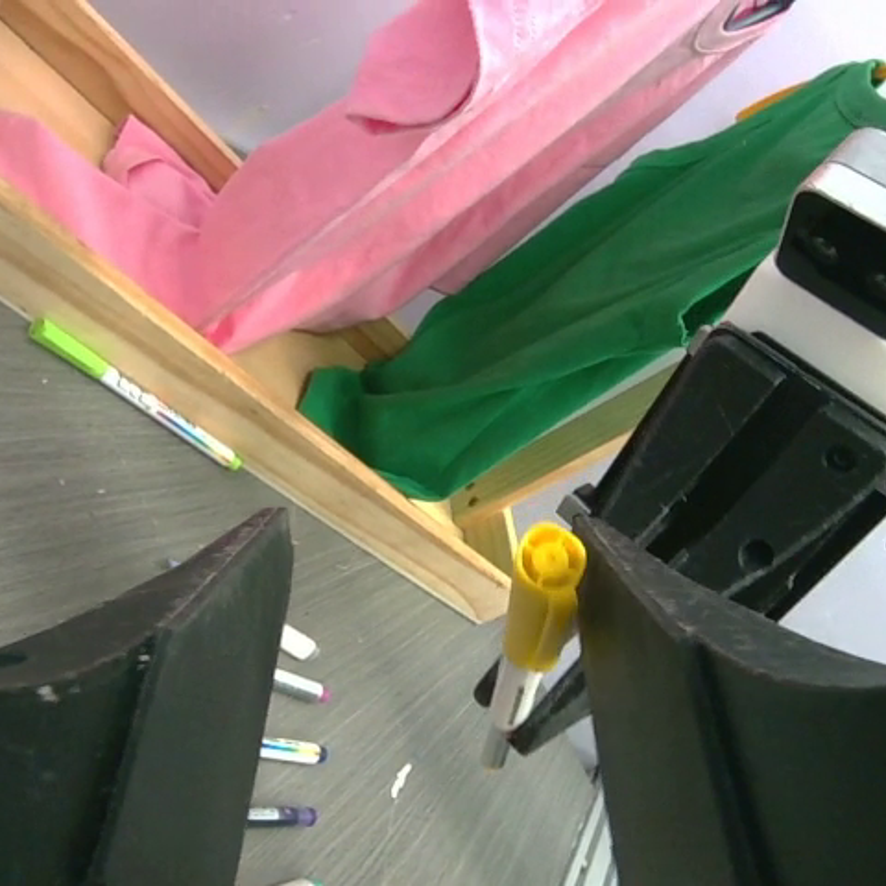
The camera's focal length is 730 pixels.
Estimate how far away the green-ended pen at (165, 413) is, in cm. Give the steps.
Real size ≈ 14.1 cm
Endpoints: (31, 323), (240, 463)
Apparent size = √((240 − 31)² + (463 − 323)²) = 252 px
Distance from the camera = focal length × real size / apparent size = 730 × 14.1 / 252 = 40.8 cm
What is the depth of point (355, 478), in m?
0.491
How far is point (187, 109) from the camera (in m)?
0.526
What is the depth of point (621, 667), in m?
0.089
